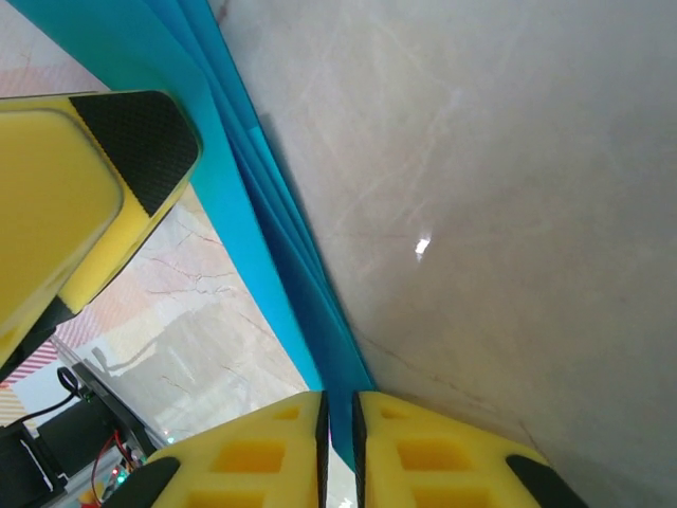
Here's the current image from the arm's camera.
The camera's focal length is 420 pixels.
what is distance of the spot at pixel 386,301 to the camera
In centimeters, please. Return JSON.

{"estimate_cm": 8.0}

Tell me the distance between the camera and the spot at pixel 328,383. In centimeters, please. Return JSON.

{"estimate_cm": 9.9}

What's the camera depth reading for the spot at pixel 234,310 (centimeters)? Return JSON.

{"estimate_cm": 13.0}

